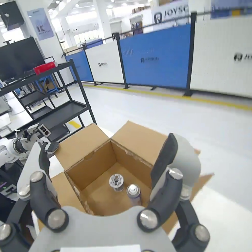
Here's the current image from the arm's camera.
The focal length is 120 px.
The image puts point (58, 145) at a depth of 49 cm.
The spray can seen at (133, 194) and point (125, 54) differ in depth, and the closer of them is the spray can seen at (133, 194).
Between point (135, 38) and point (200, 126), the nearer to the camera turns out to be point (200, 126).
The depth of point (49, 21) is 298 cm.
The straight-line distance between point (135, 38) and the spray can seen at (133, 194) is 271 cm.
